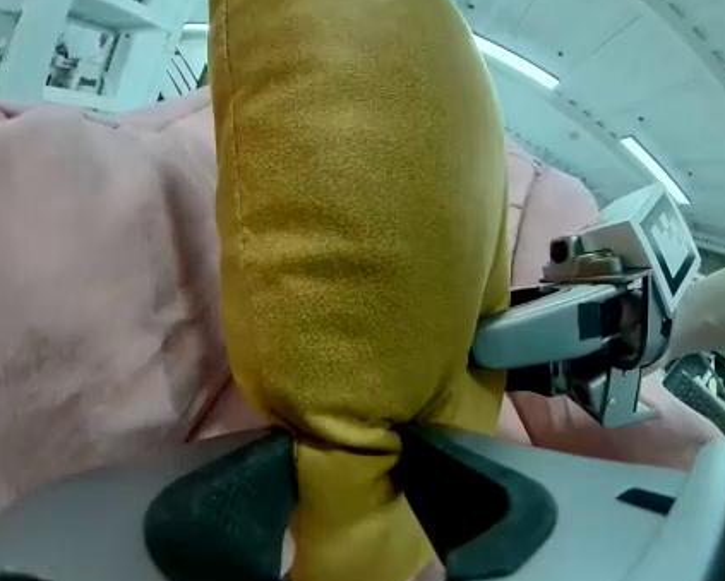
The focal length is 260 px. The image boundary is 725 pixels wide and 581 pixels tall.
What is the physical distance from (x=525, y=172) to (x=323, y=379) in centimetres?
58.1

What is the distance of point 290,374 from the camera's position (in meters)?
0.08

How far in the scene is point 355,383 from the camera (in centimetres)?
8.0

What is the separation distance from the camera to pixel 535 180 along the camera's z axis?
1.578ft

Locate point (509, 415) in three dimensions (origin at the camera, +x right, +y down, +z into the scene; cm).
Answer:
(19.8, 16.6, 30.2)

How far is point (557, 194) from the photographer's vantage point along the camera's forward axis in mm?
444

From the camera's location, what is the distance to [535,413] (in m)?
0.29

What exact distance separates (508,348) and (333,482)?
91mm

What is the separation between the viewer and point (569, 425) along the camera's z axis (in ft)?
0.80

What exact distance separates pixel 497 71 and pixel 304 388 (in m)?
4.16

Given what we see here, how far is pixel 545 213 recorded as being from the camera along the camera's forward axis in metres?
0.44

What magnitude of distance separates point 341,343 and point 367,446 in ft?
0.15

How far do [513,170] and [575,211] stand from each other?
14.3 centimetres

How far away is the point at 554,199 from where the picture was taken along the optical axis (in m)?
0.44

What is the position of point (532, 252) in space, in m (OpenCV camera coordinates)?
(0.304, -0.068, 0.420)

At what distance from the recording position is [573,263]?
160mm

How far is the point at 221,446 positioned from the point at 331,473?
3.8 cm

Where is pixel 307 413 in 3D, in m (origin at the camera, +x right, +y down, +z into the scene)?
(-0.017, 0.039, 0.076)
